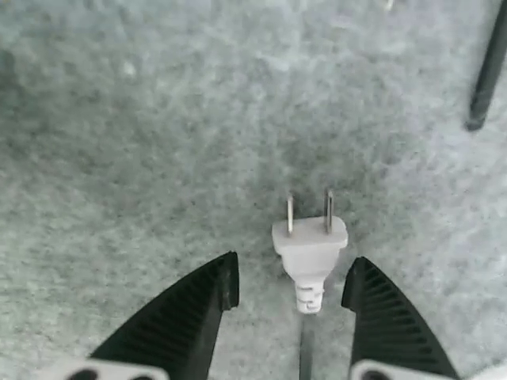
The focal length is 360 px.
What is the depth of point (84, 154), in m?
0.108
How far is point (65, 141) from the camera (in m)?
0.105
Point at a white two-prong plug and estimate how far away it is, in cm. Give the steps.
Location: (309, 243)
Edges: (283, 261), (347, 237)
Apparent span = √((347 - 283)² + (261 - 237)²) = 68 px
Actual span ≈ 2.4 cm
Distance = focal length · actual span / apparent span = 360 · 2.4 / 68 = 12.7 cm
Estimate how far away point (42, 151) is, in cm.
10.6
